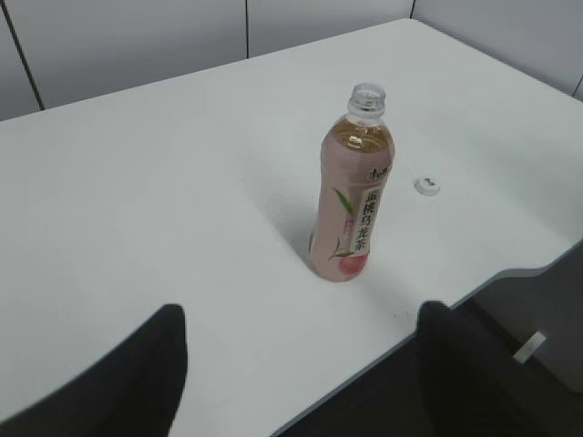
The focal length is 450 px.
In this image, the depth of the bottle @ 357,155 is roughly 35.4 cm.
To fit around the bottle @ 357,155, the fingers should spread 5.2 cm.
